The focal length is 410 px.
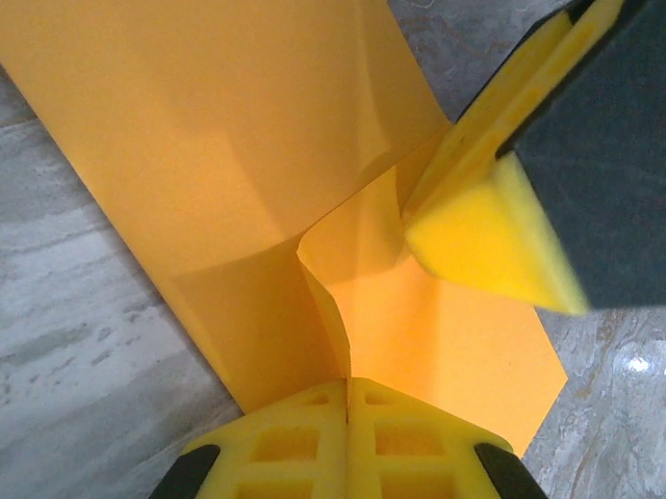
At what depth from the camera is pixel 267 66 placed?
0.314 feet

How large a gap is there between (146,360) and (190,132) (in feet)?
0.151

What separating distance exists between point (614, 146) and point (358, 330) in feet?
0.209

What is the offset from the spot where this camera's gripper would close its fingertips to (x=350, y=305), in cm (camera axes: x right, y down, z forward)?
(0.2, -2.2, 0.6)

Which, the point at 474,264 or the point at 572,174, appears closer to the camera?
the point at 572,174

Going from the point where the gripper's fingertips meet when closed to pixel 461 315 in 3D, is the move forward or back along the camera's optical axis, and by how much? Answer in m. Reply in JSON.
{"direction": "forward", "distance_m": 0.027}

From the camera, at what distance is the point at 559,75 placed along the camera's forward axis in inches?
2.77

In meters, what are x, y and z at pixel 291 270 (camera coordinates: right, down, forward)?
(-0.010, 0.005, 0.093)

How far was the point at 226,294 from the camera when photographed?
0.084 metres

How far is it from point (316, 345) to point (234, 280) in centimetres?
2.4

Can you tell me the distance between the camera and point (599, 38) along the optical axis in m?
0.063

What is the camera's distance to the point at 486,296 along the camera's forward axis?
0.127 metres

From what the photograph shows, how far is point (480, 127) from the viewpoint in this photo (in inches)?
3.82

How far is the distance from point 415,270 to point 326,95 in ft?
0.170

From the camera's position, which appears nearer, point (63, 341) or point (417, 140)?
point (63, 341)

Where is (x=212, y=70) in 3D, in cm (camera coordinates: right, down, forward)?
(-2.7, -3.9, 8.8)

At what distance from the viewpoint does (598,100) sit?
6.2cm

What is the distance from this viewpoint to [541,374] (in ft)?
0.452

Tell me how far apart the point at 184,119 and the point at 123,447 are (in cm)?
6.4

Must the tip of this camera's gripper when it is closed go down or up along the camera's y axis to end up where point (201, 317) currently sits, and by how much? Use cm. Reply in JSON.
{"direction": "up", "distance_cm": 2.2}

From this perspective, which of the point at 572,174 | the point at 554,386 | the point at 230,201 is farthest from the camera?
the point at 554,386

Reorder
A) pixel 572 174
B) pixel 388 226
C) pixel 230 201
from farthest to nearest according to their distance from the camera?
pixel 388 226
pixel 230 201
pixel 572 174

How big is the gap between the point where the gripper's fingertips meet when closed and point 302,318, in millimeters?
22

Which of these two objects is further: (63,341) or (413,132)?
(413,132)

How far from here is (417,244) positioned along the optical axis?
0.320 feet

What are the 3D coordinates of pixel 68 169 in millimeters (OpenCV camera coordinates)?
(-48, -14, 72)

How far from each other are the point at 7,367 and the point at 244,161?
56 mm
